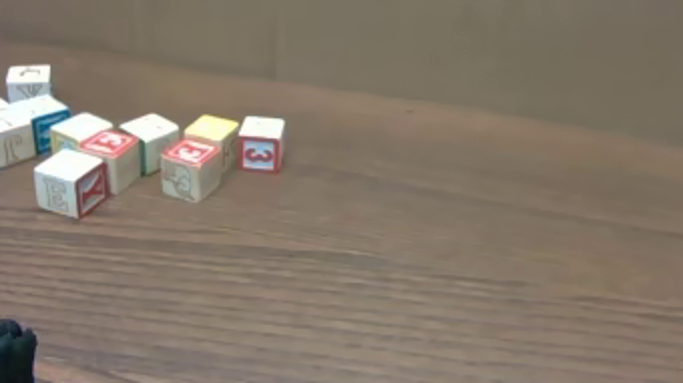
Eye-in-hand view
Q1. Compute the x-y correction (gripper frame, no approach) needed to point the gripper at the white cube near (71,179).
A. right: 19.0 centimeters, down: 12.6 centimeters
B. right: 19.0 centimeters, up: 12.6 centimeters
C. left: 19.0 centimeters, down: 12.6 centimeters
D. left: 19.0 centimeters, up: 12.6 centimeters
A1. C

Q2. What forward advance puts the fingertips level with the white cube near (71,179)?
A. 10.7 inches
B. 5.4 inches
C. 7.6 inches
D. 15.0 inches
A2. A

